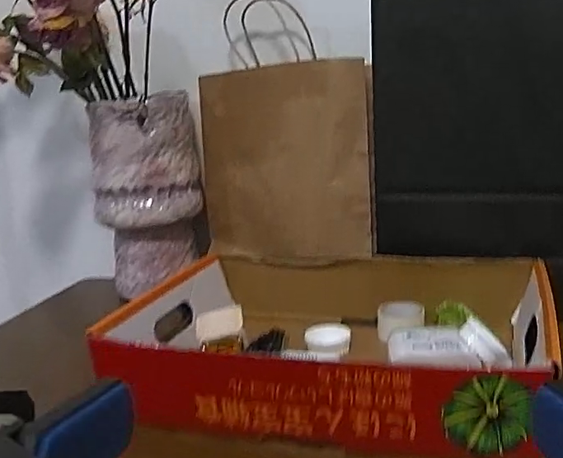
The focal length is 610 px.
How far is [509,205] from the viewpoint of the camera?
1.865 feet

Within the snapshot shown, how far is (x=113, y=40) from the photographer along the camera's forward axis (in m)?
0.799

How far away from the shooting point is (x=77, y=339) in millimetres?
628

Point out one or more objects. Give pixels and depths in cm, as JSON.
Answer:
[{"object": "red cardboard box", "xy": [335, 408], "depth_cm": 38.4}]

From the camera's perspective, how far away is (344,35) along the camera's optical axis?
27.40 inches

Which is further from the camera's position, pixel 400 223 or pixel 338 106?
pixel 338 106

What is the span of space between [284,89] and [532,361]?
40.6 cm

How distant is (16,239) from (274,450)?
695 mm

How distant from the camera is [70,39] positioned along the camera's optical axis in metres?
0.601

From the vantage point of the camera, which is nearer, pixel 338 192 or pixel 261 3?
pixel 338 192

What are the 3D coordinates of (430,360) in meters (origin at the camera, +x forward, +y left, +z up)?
(0.424, -0.106, -0.094)

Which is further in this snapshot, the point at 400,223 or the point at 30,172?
the point at 30,172

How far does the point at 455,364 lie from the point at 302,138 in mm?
334

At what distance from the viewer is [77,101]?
0.836m

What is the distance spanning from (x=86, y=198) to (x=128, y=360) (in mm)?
490

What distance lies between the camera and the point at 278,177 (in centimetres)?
68.8

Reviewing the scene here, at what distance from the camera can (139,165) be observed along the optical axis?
2.233 feet

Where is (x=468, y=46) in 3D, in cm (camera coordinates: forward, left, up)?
(55.3, -17.8, 17.7)
